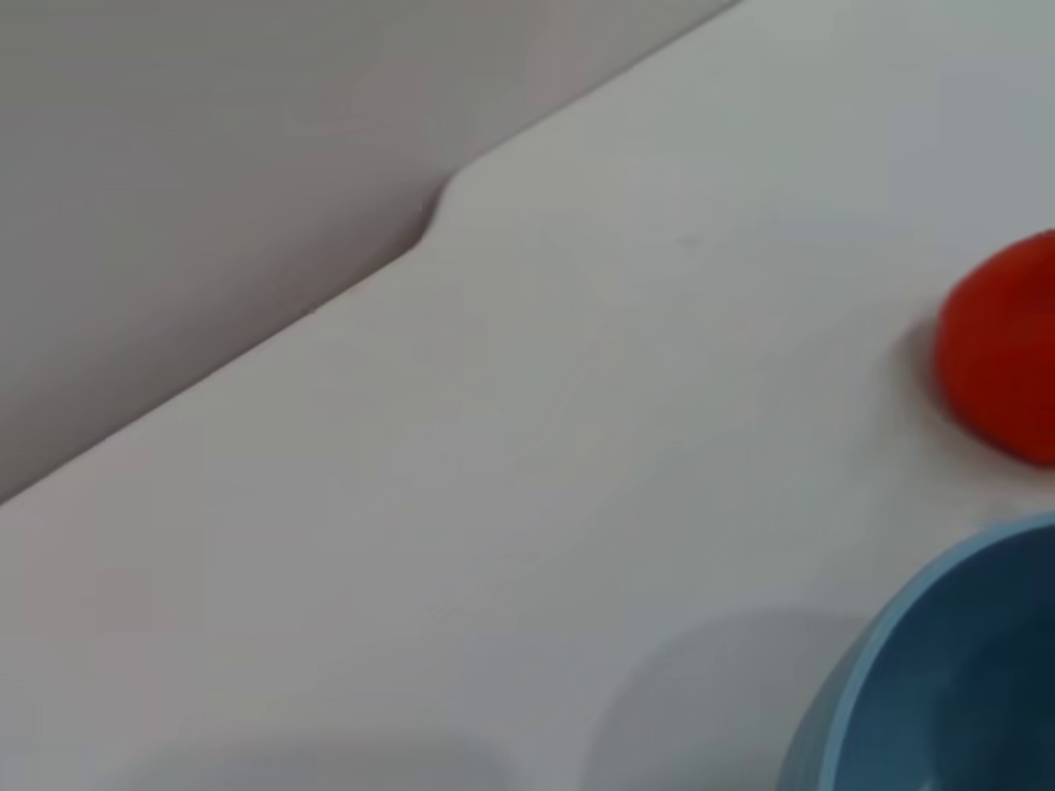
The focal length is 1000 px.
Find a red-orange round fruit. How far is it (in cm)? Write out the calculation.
Location: (994, 345)
Edge pixels: (994, 256), (994, 444)
Size in pixels = 444 - 256 = 188 px
True size ≈ 6.6 cm
Depth = focal length × true size / size in pixels = 1000 × 6.6 / 188 = 35.1 cm
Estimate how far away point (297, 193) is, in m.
0.37
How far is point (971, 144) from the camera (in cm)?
47.6
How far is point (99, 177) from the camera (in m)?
0.30
